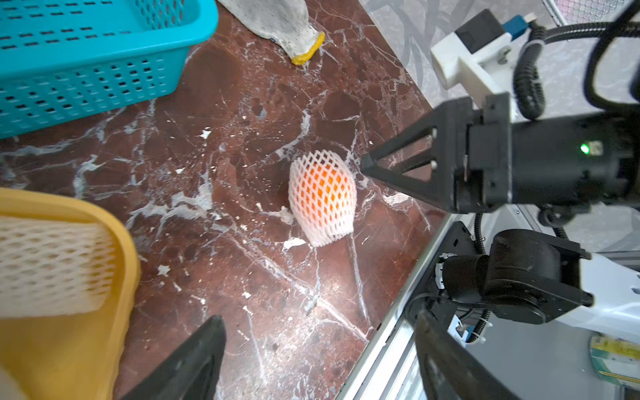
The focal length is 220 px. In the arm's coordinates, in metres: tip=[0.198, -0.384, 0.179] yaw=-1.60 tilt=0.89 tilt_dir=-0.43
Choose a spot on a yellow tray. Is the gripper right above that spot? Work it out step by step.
Yellow tray: pixel (61, 354)
Where the gripper would land: (250, 298)
Gap right in the picture ~ -0.138 m
Gap up in the picture ~ -0.033 m
Picture right, in the arm's axes = (cos(yaw), sin(yaw)) = (cos(-1.60), sin(-1.60)) = (-0.029, -1.000)
Picture up, in the arm's axes = (-sin(yaw), cos(yaw)) = (1.000, -0.029)
Move = gap right * picture right + gap up * picture up = -0.138 * (-0.029, -1.000) + (-0.033) * (1.000, -0.029) = (-0.029, 0.139) m
Goal = tip + move = (0.198, -0.384) + (-0.029, 0.139) = (0.169, -0.245) m
Length of the move = sqrt((-0.029)**2 + 0.139**2) = 0.142 m
Lined up (within 0.02 m)? 0.142 >= 0.02, so no
